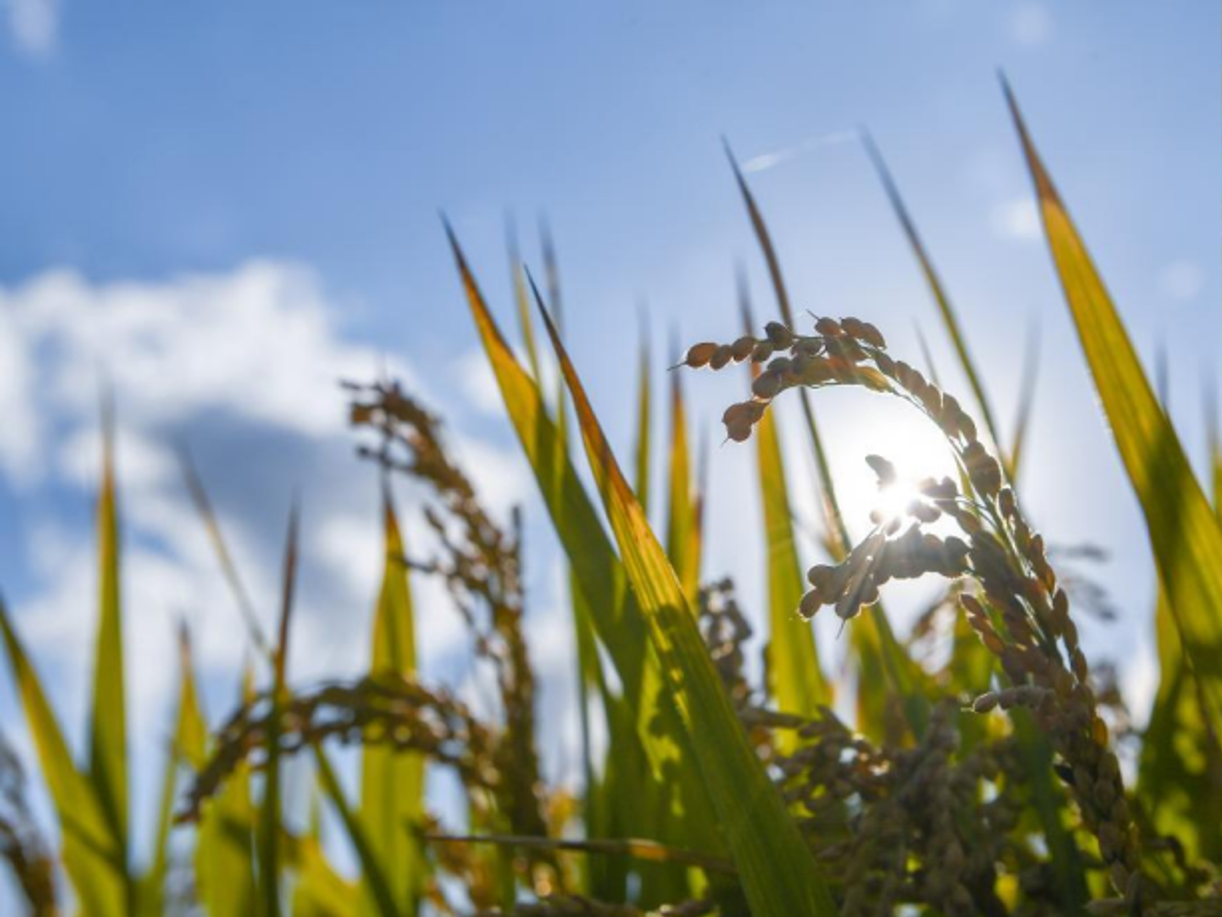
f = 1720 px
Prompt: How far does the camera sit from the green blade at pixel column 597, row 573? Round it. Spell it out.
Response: Thirty-three centimetres.

